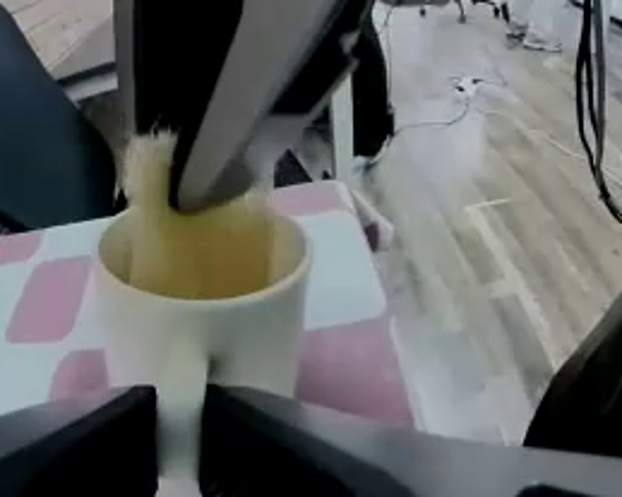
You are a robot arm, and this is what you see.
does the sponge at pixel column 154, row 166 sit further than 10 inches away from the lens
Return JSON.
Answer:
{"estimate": false}
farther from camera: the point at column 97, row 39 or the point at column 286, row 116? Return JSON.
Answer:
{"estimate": "point at column 97, row 39"}
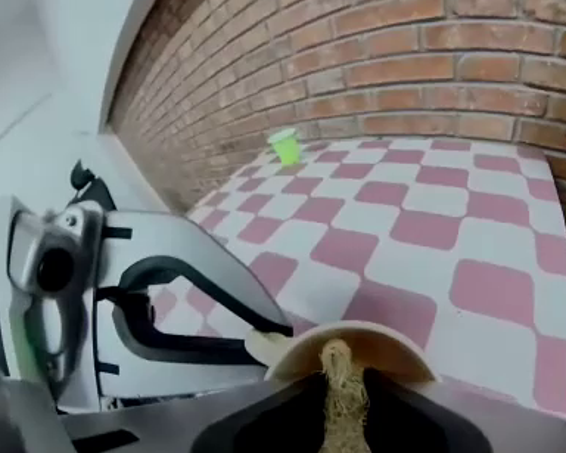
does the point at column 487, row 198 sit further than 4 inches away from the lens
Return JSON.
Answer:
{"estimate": true}
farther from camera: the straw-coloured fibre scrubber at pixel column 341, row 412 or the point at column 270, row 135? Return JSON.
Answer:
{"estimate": "point at column 270, row 135"}
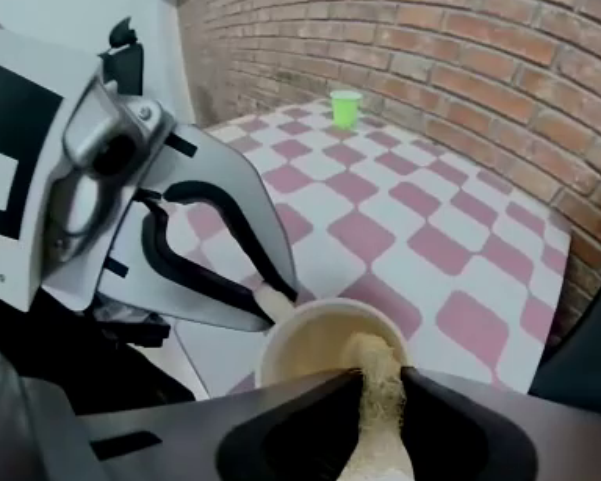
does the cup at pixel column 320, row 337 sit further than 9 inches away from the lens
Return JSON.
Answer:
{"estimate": false}
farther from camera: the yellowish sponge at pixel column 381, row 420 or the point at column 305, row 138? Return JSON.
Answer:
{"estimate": "point at column 305, row 138"}
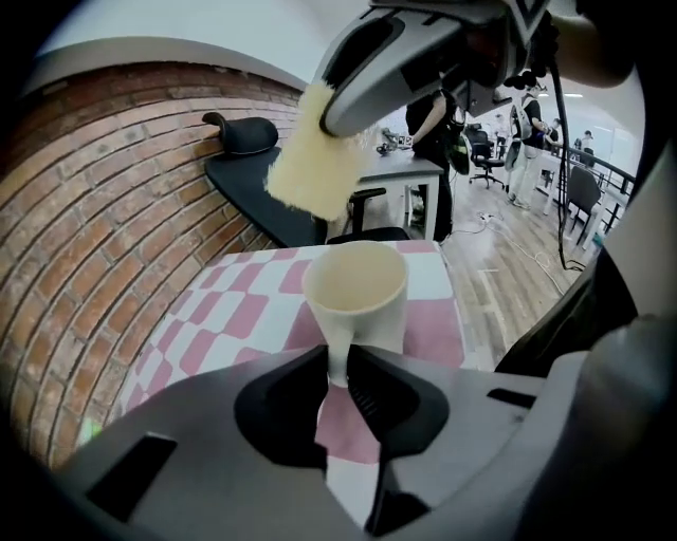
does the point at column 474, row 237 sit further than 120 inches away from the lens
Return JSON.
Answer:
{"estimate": false}
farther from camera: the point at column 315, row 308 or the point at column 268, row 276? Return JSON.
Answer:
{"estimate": "point at column 268, row 276"}
